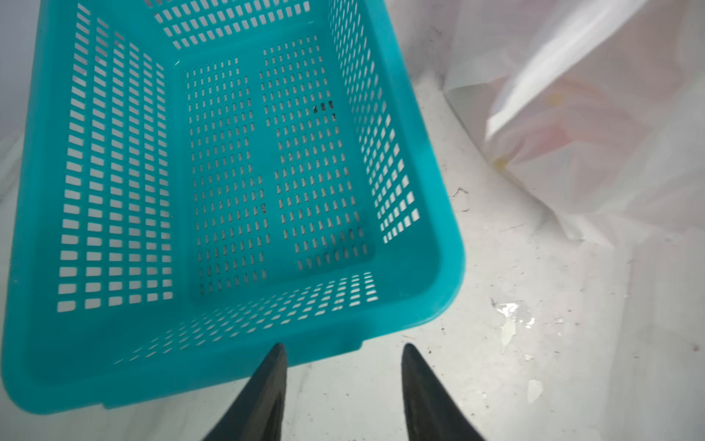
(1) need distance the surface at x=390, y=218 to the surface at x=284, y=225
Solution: about 111 mm
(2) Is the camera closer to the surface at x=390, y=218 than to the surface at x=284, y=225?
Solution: yes
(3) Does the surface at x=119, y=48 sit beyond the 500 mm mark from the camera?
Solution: no
